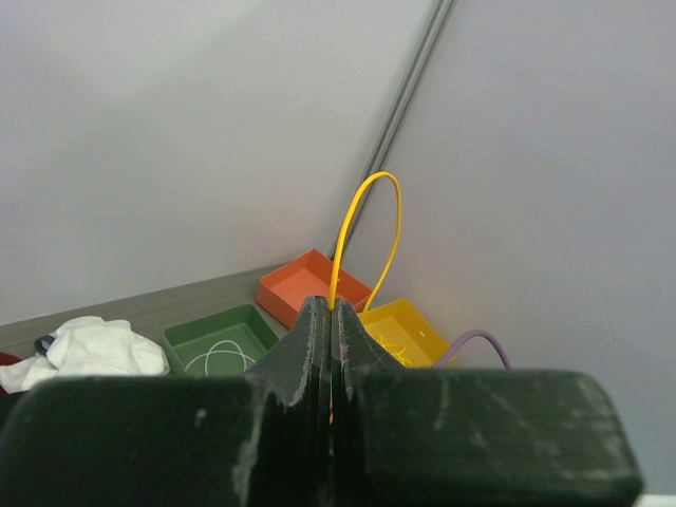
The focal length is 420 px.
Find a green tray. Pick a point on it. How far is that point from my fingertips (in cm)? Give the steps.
Where the fingertips would meet: at (329, 306), depth ≈ 14.9 cm
Green tray: at (240, 324), depth ≈ 83.6 cm
Ahead = object depth - fingertip depth = 83.6 - 14.9 = 68.7 cm
Right of the fingertips ≈ -19.6 cm
Down from the fingertips ≈ 12.1 cm
Total distance = sqrt(ahead^2 + right^2 + down^2) = sqrt(68.7^2 + (-19.6)^2 + 12.1^2) = 72.5 cm
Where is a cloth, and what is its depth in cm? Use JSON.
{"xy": [90, 345], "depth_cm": 62.9}
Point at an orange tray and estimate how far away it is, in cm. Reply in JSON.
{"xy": [280, 301], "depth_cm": 86.0}
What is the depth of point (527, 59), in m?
0.712
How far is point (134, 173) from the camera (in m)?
0.648
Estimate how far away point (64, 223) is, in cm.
63.0
